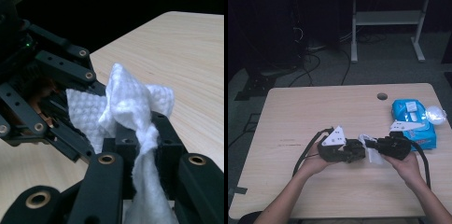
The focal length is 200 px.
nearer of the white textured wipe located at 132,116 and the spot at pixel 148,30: white textured wipe located at 132,116
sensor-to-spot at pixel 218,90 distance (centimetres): 28.5
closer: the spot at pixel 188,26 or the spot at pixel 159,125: spot at pixel 159,125
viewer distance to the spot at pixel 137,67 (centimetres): 40.9
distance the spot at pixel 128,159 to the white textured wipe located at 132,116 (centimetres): 1.8
